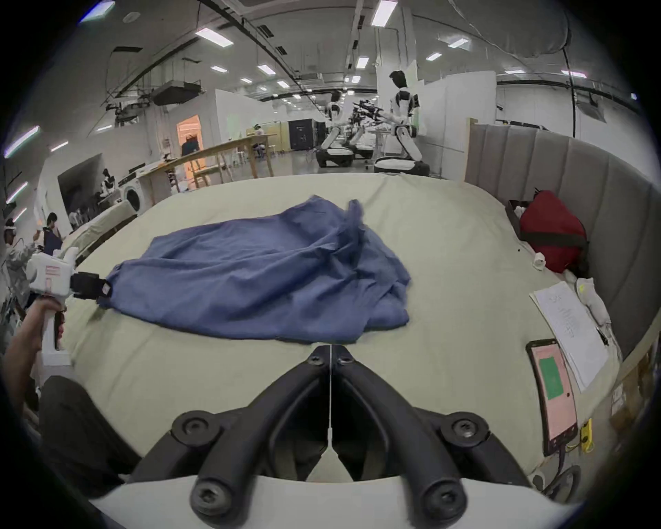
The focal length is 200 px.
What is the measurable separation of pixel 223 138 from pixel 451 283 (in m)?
7.69

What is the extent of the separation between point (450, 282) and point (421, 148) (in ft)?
12.34

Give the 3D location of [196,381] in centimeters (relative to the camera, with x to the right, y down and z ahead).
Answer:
(-15.2, 13.1, 16.1)

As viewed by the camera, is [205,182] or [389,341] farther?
[205,182]

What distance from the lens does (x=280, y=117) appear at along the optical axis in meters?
6.13

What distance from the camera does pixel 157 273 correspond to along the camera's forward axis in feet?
0.98

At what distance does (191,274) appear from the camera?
291 mm

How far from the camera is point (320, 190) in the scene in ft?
2.25

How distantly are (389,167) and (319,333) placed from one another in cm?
235.7

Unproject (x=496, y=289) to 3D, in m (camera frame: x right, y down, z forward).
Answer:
(0.282, 0.042, 0.253)

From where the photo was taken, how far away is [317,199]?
1.244 ft

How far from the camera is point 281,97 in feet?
18.35

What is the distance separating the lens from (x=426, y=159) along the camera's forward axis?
9.469ft

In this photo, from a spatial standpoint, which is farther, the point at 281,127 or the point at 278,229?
the point at 281,127

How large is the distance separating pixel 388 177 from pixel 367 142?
4.29 meters

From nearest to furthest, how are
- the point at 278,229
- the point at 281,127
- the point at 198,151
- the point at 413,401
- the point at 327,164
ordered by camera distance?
the point at 413,401, the point at 278,229, the point at 198,151, the point at 327,164, the point at 281,127

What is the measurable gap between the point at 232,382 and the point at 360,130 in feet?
16.58

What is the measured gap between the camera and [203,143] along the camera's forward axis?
5.14 m

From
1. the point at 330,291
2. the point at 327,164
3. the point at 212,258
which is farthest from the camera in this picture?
the point at 327,164

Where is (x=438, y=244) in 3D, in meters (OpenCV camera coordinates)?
(0.222, -0.043, 0.364)

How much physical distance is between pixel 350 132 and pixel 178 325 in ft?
17.16

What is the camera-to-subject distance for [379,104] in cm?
405.9

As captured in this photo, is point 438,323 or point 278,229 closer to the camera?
point 438,323
